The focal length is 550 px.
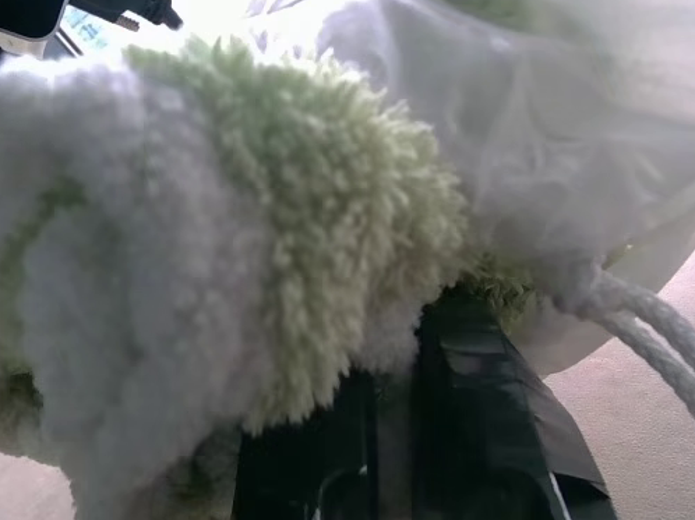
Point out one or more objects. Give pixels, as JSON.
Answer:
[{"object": "towel", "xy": [197, 257]}]

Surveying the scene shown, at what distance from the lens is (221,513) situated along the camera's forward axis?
67mm

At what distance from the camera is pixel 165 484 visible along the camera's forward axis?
0.217 ft

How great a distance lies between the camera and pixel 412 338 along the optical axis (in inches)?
2.65

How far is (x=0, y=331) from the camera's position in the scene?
0.211 ft

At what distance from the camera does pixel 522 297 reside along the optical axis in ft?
0.287

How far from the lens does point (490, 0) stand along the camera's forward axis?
92 millimetres
